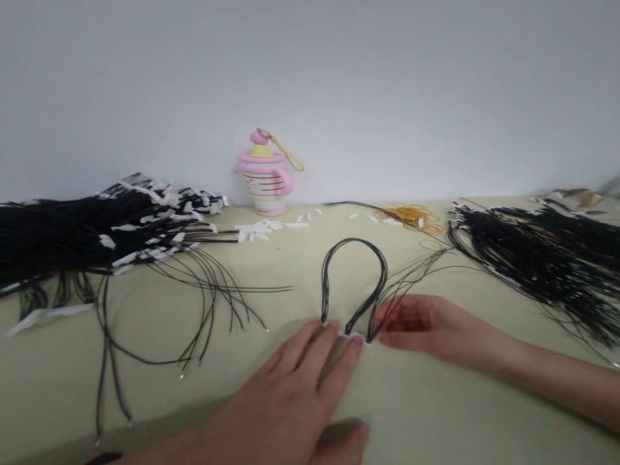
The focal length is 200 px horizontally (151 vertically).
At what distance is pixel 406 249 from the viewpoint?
0.372m

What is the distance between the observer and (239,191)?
550 millimetres

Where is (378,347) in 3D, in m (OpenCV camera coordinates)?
(0.072, 0.161, 0.207)

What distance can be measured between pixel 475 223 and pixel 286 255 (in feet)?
1.435

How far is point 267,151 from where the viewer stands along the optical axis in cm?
41.9

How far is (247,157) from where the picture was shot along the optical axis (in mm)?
415

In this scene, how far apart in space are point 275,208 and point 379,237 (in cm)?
24.9

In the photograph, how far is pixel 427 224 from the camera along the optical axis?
17.88 inches

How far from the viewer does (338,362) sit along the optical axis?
0.182 metres

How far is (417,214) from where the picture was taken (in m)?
0.503

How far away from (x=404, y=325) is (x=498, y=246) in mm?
316

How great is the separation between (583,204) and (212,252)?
1.080 meters

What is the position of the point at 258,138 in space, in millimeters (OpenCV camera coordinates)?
(-92, -229, 393)

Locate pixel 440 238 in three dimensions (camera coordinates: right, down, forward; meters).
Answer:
(0.279, 0.016, 0.402)

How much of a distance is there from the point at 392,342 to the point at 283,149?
0.438 m

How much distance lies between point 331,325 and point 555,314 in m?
0.295

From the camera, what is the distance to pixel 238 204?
0.562 metres

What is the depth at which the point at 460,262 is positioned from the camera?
1.064 feet
